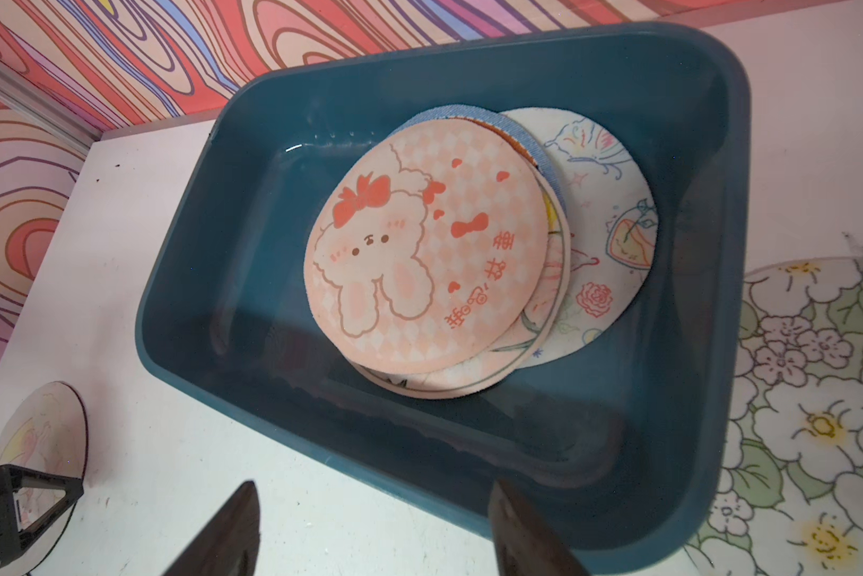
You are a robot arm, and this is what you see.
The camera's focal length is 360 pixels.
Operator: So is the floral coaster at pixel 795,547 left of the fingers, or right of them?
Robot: Right, as far as I can tell.
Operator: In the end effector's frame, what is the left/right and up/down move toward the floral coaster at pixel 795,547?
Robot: You'd move 19.1 cm to the right and 8.2 cm down.
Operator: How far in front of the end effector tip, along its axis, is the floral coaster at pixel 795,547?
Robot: Approx. 3.8 cm.
